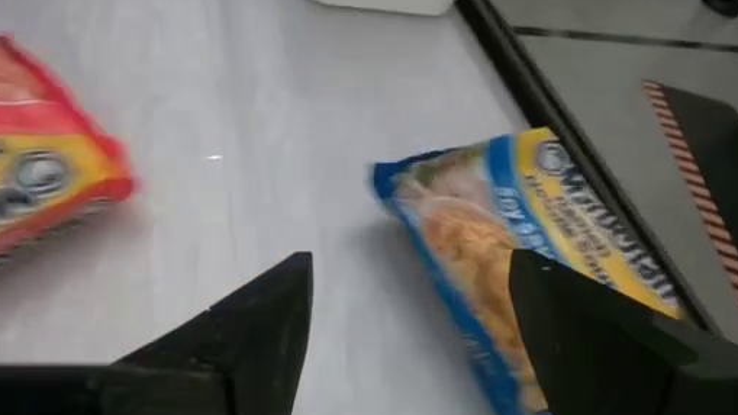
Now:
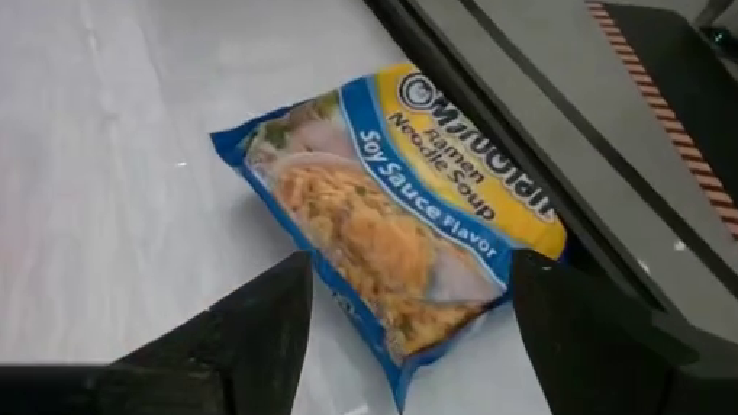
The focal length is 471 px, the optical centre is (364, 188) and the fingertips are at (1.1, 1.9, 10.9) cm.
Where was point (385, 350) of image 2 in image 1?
[515, 403]
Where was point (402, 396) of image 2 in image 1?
out of view
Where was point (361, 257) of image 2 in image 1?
[501, 308]
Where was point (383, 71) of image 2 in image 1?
[524, 133]
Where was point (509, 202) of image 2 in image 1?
[633, 282]
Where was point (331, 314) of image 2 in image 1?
[449, 354]
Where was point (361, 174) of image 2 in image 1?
[500, 228]
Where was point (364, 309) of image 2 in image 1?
[497, 358]
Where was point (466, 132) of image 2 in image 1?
[592, 205]
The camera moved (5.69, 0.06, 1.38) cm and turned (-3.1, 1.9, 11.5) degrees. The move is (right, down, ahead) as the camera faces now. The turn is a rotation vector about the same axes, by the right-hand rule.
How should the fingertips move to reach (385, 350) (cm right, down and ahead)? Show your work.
Match in image 1: (515, 403)
Lens distortion: small
Without the rotation = (515, 403) rotated by (3.1, -1.9, -11.5) degrees = (531, 339)
Shift in x = 531 - 385 = 146 px
Pixels from centre = 531 - 364 = 167 px
Depth = (focal length * move right - pixels from centre * move ahead) / shift = (471 * 5.69 - 167 * 1.38) / 146 = (2679.99 - 230.46) / 146 = 2449.53 / 146 = 16.8 cm
Right of the camera = (x - centre x) * depth / focal length = (385 - 364) * 16.8 / 471 = 0.7 cm
Down from the camera = (y - centre y) * depth / focal length = (350 - 188) * 16.8 / 471 = 5.8 cm
Offset = (right, down, depth) - fingertips = (0.7, 5.8, 16.8) - (1.1, 1.9, 10.9) = (-0.4, 3.9, 5.9) cm
Is that point where the fingertips would close? no
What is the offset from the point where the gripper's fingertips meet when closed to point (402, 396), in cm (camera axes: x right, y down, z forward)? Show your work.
Match in image 1: out of view, so can't triangulate
Estimated depth ~ 16.3 cm
Right of the camera = (x - centre x) * depth / focal length = (402 - 364) * 16.3 / 471 = 1.3 cm
Down from the camera = (y - centre y) * depth / focal length = (396 - 188) * 16.3 / 471 = 7.2 cm
Offset = (right, down, depth) - fingertips = (1.3, 7.2, 16.3) - (1.1, 1.9, 10.9) = (0.2, 5.3, 5.4) cm
Is that point where the fingertips would close? no
